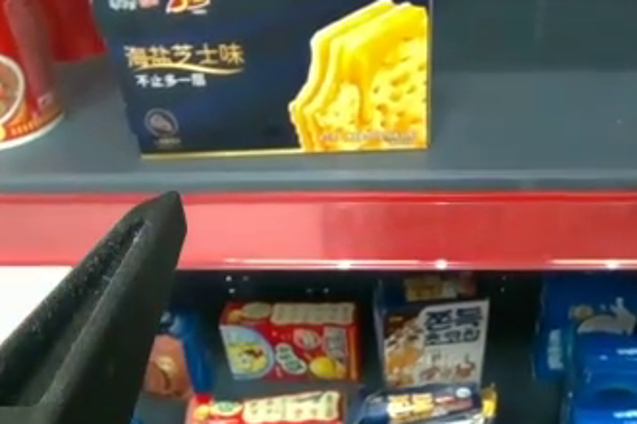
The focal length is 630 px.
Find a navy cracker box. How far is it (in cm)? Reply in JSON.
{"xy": [267, 31], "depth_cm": 30.1}
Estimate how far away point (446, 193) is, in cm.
32.2
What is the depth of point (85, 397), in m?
0.085
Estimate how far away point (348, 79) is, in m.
0.317
